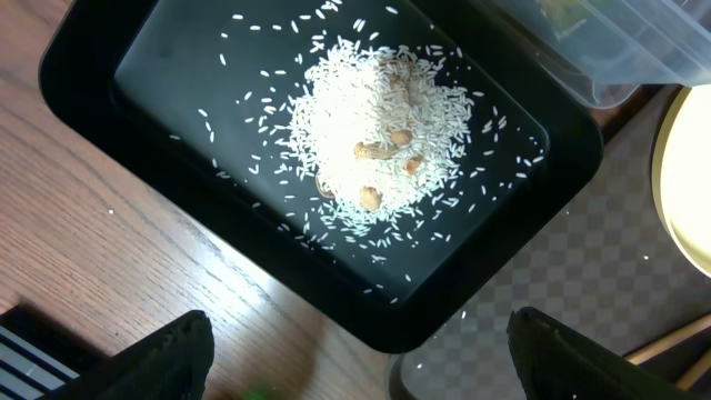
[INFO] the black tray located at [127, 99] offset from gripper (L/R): left 149 mm
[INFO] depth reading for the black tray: 231 mm
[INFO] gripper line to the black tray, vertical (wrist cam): up 29 mm
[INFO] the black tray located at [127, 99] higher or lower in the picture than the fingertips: higher
